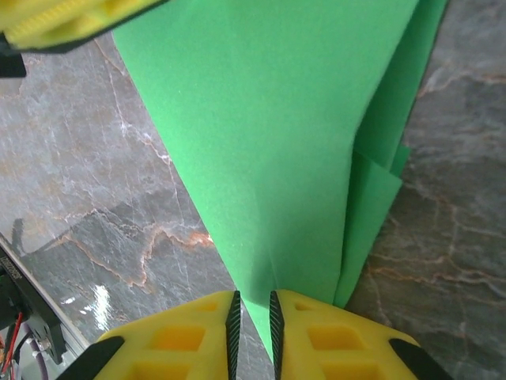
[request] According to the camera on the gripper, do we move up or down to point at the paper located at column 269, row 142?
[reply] Move up in the image.
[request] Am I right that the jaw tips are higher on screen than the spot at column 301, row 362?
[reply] Yes.
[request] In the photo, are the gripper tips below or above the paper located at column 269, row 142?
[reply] In the photo, the gripper tips are below the paper located at column 269, row 142.
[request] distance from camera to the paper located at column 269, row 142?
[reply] It's about 7.6cm away.
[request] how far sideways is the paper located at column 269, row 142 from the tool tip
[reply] About 0.3cm to the right, I think.
